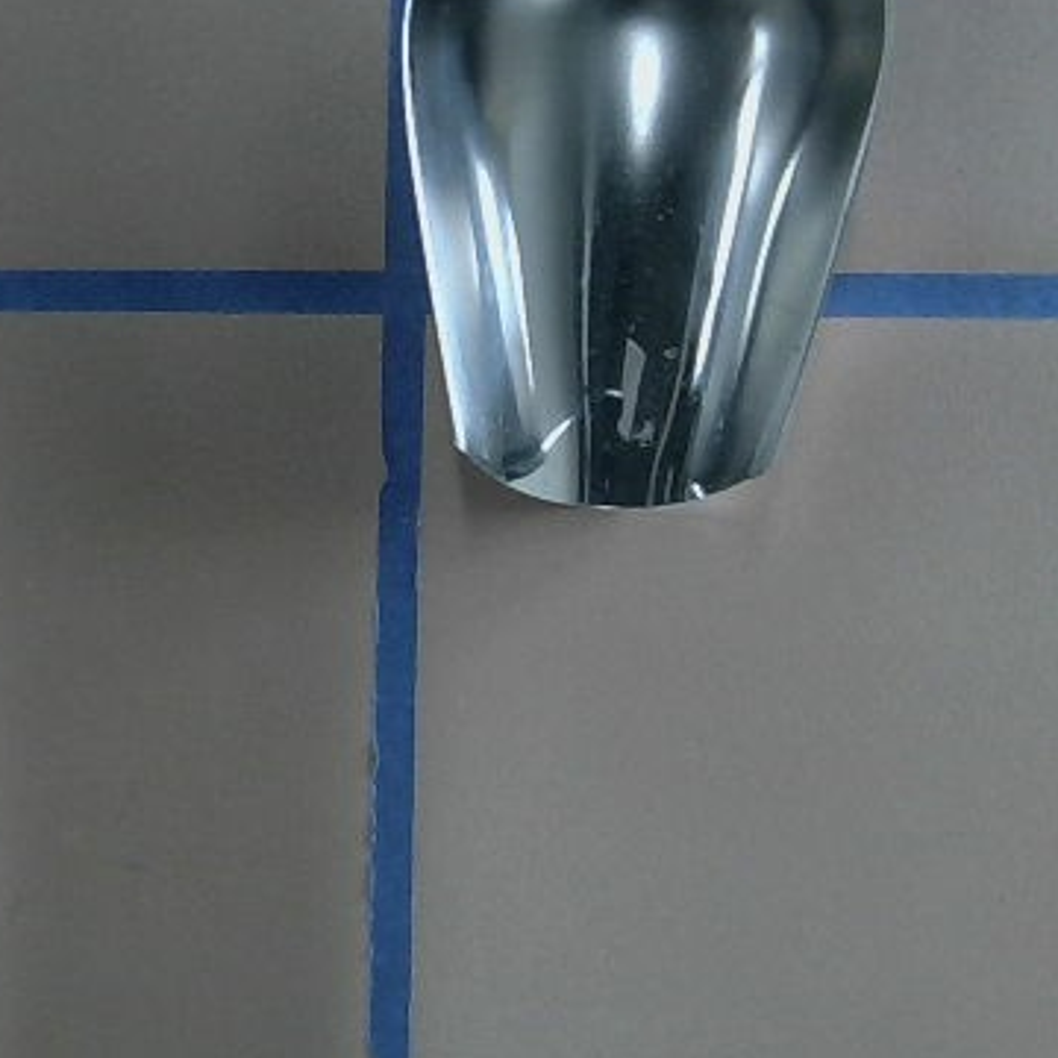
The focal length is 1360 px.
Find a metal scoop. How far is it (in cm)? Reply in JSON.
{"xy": [636, 157], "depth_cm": 28.7}
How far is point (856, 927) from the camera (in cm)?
31.6
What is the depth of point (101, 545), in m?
0.33
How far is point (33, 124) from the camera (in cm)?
32.9
